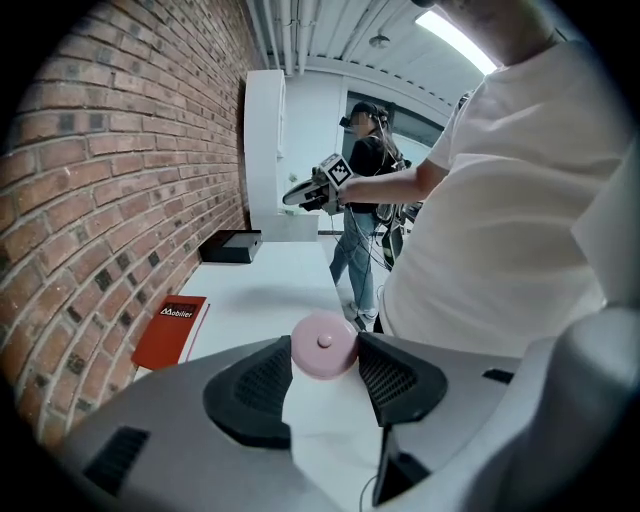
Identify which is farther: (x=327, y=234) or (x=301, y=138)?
(x=327, y=234)

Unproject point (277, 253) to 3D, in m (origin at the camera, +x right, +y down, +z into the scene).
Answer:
(-0.222, -0.030, 0.728)

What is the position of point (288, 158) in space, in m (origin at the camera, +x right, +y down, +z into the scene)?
(-0.506, -1.512, 1.979)

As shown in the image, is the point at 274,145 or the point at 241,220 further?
the point at 241,220

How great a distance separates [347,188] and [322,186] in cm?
7.1

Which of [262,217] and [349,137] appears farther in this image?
[349,137]

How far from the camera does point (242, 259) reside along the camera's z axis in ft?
2.055

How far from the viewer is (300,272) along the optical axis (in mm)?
616

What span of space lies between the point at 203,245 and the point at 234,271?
215mm

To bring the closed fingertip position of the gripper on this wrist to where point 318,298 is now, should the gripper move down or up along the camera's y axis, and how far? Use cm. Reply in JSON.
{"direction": "down", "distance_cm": 8.0}

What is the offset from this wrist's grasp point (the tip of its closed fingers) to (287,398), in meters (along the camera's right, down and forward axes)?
(-0.082, 0.242, 0.138)

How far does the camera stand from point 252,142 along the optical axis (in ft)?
2.931

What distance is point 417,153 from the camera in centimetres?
236.7

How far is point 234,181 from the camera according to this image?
37.84 inches

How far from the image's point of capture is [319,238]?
2.591 m

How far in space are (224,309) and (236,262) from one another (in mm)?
268

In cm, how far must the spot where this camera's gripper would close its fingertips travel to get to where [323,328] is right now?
1.2

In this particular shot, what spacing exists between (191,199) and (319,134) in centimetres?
216.4

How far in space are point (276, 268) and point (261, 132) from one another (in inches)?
40.64

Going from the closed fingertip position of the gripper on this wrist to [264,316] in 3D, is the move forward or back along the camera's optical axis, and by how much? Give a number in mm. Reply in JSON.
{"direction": "forward", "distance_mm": 313}

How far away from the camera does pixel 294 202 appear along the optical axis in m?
0.383

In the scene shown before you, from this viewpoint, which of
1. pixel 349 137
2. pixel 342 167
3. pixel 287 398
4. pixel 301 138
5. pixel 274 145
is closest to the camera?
pixel 287 398

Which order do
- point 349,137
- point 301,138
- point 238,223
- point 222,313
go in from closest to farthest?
point 222,313 → point 238,223 → point 301,138 → point 349,137

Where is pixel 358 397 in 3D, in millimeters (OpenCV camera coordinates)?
(79, 305, 258)

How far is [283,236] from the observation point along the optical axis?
4.393 ft

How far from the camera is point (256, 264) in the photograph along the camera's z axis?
2.091ft

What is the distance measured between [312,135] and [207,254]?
7.367 feet
